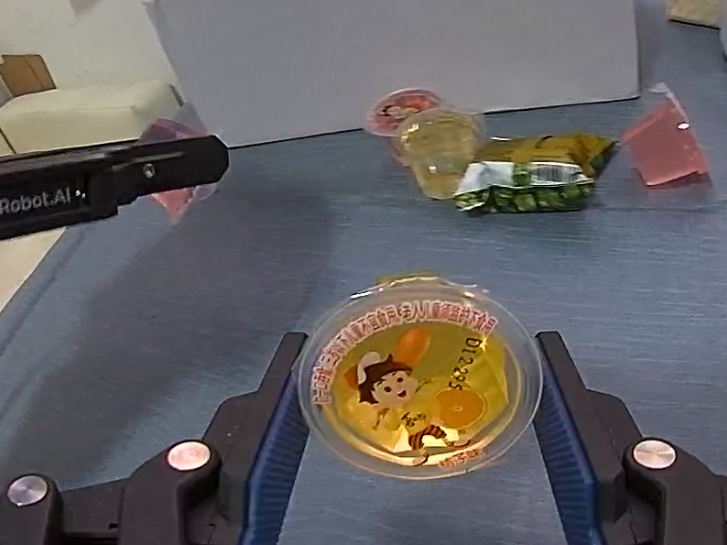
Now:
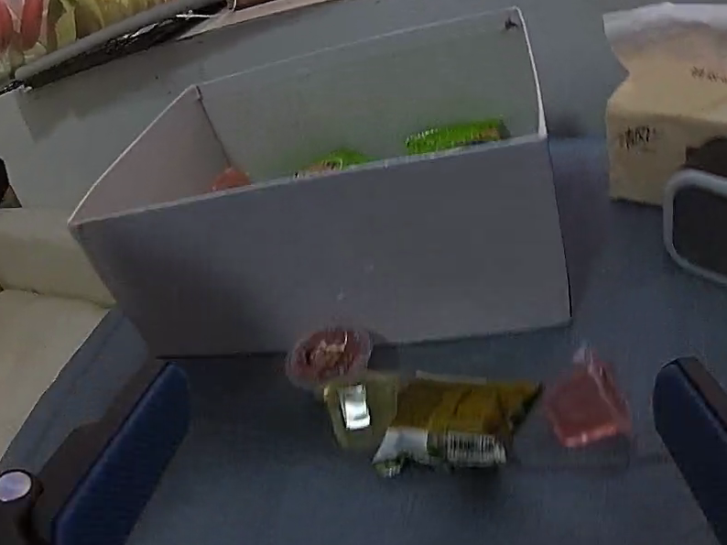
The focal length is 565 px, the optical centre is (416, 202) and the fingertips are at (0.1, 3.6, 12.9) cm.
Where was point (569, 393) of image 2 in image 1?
[647, 136]
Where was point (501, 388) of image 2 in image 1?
[580, 134]
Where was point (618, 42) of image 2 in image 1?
out of view
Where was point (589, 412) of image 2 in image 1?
[668, 155]
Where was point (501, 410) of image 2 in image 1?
[582, 149]
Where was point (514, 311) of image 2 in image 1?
[585, 79]
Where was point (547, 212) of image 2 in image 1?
out of view
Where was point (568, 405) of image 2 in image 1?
[647, 147]
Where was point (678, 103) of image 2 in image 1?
out of view
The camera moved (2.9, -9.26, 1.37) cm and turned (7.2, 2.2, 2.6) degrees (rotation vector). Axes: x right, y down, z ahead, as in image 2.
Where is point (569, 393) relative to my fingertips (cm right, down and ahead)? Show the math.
In image 1: (647, 136)
Lens distortion: too large to triangulate
Estimated depth ≈ 23.8 cm
Right of the camera ≈ 6.9 cm
Down from the camera ≈ 8.6 cm
From the fingertips = (right, down, depth) - fingertips = (6.9, 8.6, 23.8) - (0.1, 3.6, 12.9) = (6.8, 5.0, 10.9) cm
Between the fingers? no
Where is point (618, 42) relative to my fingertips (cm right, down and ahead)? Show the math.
In image 1: out of view, so can't triangulate
Estimated depth ≈ 32.1 cm
Right of the camera ≈ 12.4 cm
Down from the camera ≈ -9.8 cm
From the fingertips = (right, down, depth) - fingertips = (12.4, -9.8, 32.1) - (0.1, 3.6, 12.9) = (12.3, -13.4, 19.2) cm
Between the fingers? no
